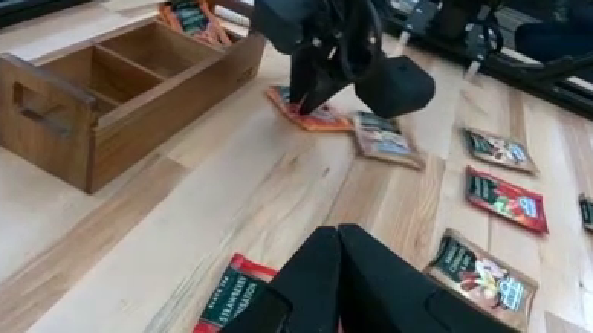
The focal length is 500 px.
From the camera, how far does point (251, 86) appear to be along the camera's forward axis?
477 mm

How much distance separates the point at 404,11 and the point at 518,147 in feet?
1.055

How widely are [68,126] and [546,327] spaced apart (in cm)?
33.1

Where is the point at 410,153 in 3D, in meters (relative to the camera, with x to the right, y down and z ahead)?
(0.106, -0.012, 0.461)

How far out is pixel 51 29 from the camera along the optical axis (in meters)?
0.449

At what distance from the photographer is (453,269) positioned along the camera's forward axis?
13.61 inches

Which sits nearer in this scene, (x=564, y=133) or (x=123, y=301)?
(x=123, y=301)

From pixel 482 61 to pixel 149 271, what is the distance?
23.03 inches

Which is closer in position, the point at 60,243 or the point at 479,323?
the point at 479,323

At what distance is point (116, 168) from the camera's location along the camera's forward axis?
31.9 cm

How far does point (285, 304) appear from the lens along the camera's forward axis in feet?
0.228

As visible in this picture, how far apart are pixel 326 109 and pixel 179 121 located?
15.8 cm

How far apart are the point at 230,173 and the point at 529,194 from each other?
0.285 meters

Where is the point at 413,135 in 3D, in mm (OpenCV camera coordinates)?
(117, -31, 497)

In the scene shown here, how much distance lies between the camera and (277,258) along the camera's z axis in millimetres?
310

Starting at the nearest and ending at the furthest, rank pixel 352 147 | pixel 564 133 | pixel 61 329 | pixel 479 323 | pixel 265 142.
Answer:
pixel 479 323 < pixel 61 329 < pixel 265 142 < pixel 352 147 < pixel 564 133

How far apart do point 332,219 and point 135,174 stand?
14.0 cm

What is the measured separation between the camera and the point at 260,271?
0.295m

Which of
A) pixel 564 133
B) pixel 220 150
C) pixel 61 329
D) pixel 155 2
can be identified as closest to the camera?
pixel 61 329

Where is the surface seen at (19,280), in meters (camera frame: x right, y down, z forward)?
(-0.139, 0.057, 0.246)

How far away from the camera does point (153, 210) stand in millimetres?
311

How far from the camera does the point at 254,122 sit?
0.426m

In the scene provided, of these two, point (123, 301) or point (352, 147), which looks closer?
point (123, 301)
